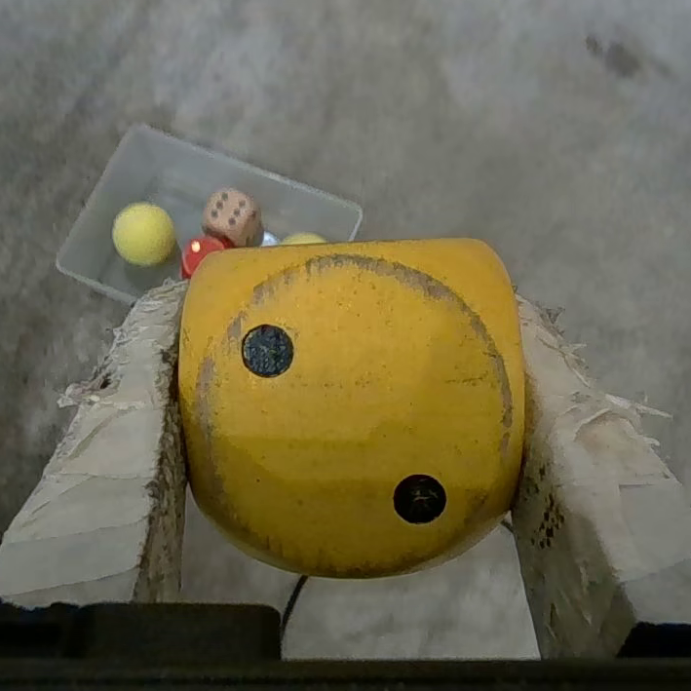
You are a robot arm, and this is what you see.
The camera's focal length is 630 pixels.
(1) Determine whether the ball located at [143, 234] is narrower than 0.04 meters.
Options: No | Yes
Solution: No
